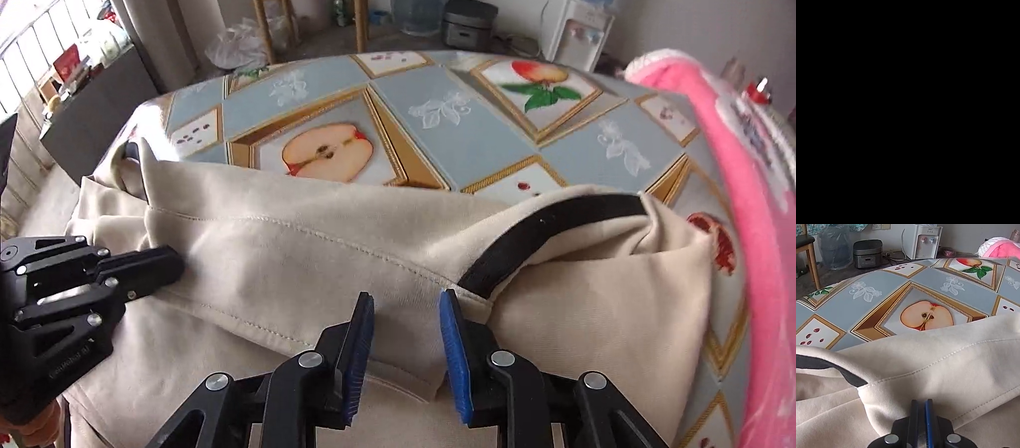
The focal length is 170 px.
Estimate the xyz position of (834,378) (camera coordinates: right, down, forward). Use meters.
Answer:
(-0.068, 0.037, 0.142)

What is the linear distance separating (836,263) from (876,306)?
1.335 meters

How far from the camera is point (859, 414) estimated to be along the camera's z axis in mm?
115

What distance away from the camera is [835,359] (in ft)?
0.395

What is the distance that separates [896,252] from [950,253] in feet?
1.807

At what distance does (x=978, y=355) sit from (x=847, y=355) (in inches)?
4.61

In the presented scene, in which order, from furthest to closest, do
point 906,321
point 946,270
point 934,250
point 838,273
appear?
point 934,250, point 838,273, point 946,270, point 906,321

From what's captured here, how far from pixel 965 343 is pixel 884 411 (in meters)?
0.098

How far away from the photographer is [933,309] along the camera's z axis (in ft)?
0.727

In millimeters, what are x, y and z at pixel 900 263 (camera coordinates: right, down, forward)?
(-70, -649, 1416)

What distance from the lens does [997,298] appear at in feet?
0.835

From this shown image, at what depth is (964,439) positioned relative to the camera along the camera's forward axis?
6.9 cm

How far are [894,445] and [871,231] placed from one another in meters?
1.683

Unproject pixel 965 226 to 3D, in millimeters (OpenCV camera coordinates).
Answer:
(577, -1225, 1502)

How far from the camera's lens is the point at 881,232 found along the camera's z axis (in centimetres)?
139.2

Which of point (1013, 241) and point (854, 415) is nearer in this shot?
point (854, 415)

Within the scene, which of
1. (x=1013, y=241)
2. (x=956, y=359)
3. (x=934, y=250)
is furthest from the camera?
(x=934, y=250)

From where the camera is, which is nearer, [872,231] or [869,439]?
[869,439]

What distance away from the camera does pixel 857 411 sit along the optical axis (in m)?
0.116

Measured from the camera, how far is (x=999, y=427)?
117 millimetres

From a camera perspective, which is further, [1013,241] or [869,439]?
[1013,241]

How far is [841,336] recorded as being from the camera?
7.12 inches

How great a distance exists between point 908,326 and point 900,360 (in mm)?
63
